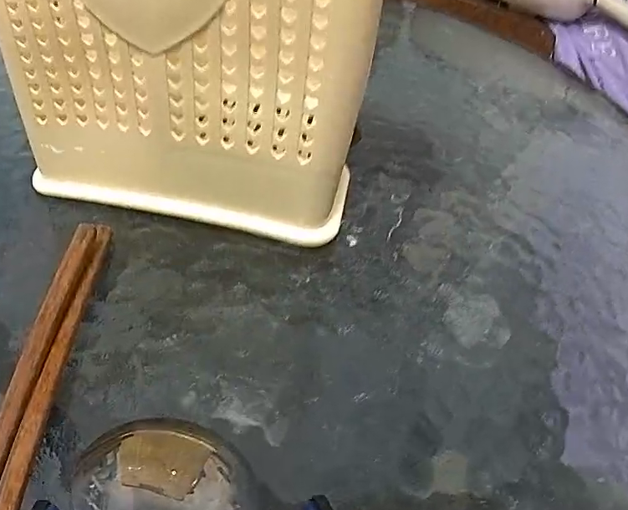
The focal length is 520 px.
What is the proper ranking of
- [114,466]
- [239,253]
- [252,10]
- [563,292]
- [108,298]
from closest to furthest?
[114,466]
[252,10]
[108,298]
[239,253]
[563,292]

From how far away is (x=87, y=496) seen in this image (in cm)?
10.7

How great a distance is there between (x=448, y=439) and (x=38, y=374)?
12.6cm

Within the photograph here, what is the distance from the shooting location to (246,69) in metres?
0.154

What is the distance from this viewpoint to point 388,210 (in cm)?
22.7

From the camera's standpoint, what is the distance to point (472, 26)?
0.532m

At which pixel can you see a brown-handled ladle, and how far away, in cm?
[165,488], 11.1 cm

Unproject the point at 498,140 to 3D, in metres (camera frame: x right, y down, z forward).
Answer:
(0.119, -0.077, 0.309)

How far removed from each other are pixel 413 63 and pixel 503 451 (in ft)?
1.024

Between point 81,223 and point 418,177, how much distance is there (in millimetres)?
159

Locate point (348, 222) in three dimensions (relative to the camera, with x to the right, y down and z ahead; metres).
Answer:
(0.015, -0.014, 0.215)

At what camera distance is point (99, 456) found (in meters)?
0.114

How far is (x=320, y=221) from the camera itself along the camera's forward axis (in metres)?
0.196

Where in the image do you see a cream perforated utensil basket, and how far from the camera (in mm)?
(177, 37), 147 mm

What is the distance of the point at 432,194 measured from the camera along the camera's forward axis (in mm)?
244

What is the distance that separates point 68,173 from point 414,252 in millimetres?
145

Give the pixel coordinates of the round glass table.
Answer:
(562, 329)

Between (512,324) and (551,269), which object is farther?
(551,269)

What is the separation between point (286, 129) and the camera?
16.8 cm
